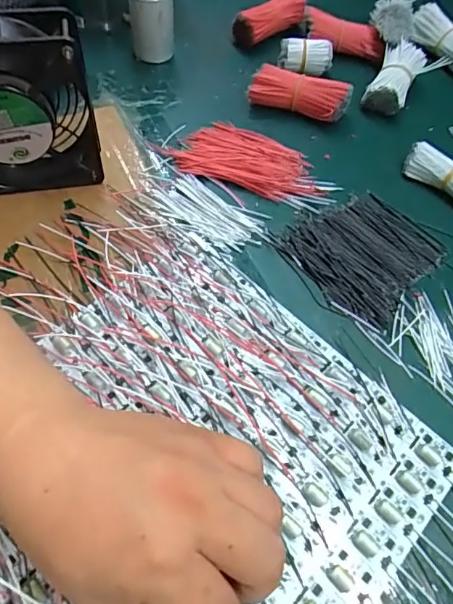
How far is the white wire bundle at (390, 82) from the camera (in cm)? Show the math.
Edge pixels: (411, 42), (377, 113)
Real size ≈ 7.9 cm
Size in pixels = √((411 - 377)² + (113 - 42)²) = 79 px
Focal length ≈ 470 px
Depth = focal length × real size / size in pixels = 470 × 7.9 / 79 = 47.0 cm
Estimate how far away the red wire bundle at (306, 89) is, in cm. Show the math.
Edge pixels: (251, 82), (348, 105)
Real size ≈ 9.6 cm
Size in pixels = √((348 - 251)² + (105 - 82)²) = 100 px
Depth = focal length × real size / size in pixels = 470 × 9.6 / 100 = 45.1 cm
